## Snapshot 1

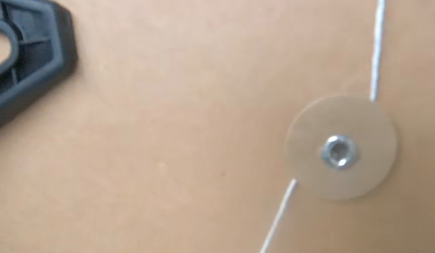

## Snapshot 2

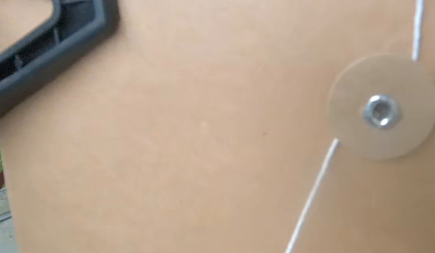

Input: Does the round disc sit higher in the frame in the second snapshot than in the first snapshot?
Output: Yes.
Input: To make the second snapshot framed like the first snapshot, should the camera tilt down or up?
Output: Up.
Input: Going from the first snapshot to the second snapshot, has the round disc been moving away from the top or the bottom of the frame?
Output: The bottom.
